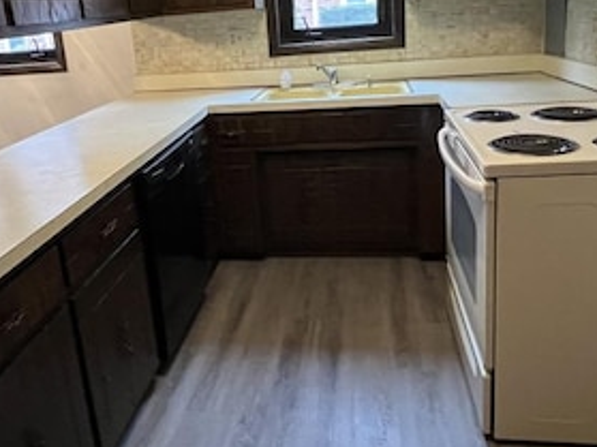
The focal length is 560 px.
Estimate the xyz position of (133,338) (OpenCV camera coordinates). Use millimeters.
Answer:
(-583, 387, 1968)

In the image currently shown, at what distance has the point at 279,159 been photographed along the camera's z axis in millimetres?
2955

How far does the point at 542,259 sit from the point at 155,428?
54.4 inches

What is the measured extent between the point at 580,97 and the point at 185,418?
2.06m

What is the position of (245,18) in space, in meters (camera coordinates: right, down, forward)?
(-0.33, -1.25, 3.21)

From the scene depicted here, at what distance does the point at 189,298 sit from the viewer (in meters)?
2.55

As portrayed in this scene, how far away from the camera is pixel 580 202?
5.41ft

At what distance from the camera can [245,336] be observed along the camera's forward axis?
252cm

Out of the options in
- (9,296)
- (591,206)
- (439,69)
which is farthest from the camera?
(439,69)

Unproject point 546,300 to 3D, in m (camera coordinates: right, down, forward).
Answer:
(0.72, 0.21, 1.76)

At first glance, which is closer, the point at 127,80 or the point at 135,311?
the point at 135,311

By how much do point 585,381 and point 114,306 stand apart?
1.46 meters

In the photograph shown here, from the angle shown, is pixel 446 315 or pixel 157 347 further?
pixel 446 315

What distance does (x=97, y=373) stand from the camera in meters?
1.68

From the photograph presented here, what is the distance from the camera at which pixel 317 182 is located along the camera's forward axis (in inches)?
118

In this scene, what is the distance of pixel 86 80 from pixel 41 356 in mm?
2520

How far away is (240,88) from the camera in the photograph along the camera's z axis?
329 cm

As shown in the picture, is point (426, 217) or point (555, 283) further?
point (426, 217)

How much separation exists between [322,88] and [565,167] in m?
1.74

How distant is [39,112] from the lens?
3582 mm

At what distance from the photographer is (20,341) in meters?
1.30

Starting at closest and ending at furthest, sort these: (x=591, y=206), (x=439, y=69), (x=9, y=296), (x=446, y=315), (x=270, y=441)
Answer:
1. (x=9, y=296)
2. (x=591, y=206)
3. (x=270, y=441)
4. (x=446, y=315)
5. (x=439, y=69)

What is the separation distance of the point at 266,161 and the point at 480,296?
143cm
